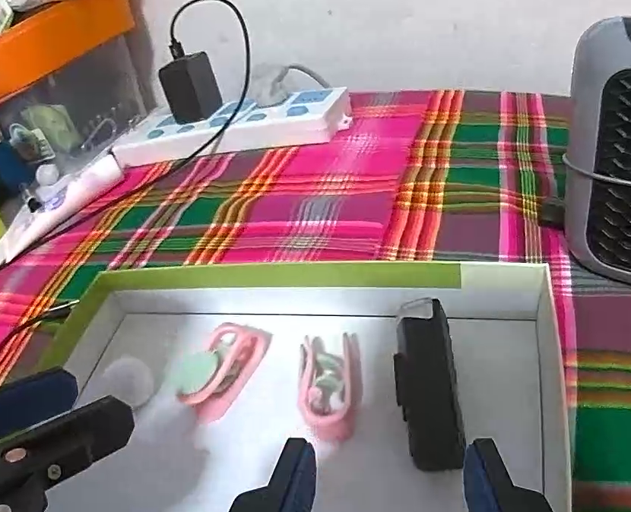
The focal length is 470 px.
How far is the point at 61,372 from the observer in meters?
0.167

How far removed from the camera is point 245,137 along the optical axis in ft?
1.355

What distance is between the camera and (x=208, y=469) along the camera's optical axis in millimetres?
179

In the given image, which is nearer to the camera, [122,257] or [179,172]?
[122,257]

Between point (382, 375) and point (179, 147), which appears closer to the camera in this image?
point (382, 375)

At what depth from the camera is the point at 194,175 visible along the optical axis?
41.2cm

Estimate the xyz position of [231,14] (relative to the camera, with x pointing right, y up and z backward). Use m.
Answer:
(-0.116, 0.314, -0.543)

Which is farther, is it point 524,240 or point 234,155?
point 234,155

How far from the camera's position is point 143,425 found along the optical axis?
20.6 centimetres

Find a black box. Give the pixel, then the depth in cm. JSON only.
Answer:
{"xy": [427, 391], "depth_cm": 15.4}

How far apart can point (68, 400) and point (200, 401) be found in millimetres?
58

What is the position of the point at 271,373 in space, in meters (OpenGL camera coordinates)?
(-0.021, -0.053, -0.211)

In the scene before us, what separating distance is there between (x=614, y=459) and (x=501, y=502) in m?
0.099

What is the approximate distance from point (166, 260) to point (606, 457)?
0.281 meters

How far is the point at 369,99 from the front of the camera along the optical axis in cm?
45.6

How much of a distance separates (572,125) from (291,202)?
192 millimetres

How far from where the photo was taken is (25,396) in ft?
0.494

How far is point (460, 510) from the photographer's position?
14.0cm
